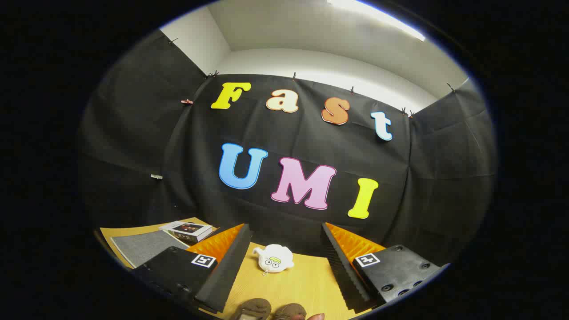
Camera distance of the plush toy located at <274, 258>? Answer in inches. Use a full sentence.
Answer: The plush toy located at <274, 258> is at a depth of 19.3 inches.
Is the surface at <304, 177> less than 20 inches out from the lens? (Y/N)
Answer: N.
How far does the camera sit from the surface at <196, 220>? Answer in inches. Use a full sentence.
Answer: The z-distance from the camera to the surface at <196, 220> is 33.0 inches.
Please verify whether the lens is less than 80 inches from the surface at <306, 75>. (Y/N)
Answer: Y.
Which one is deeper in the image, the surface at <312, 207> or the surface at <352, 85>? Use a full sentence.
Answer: From the camera's viewpoint, the farther of the surface at <352, 85> and the surface at <312, 207> is the surface at <352, 85>.
